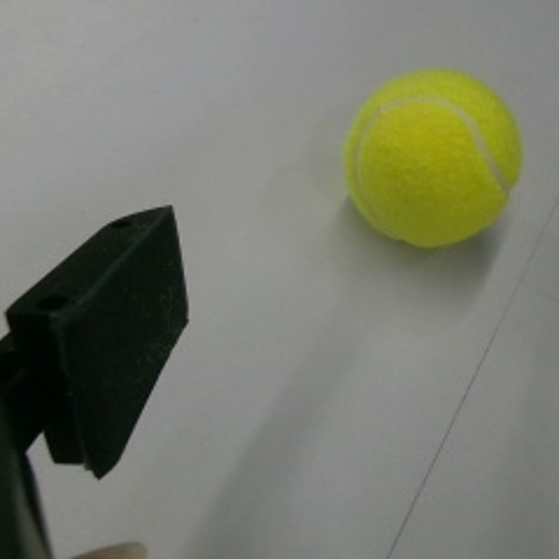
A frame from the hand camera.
- Teleop here, how wide is the tennis ball so I can set the jaws?
- 6.3 centimeters
- Camera distance of the tennis ball?
- 16.7 centimeters
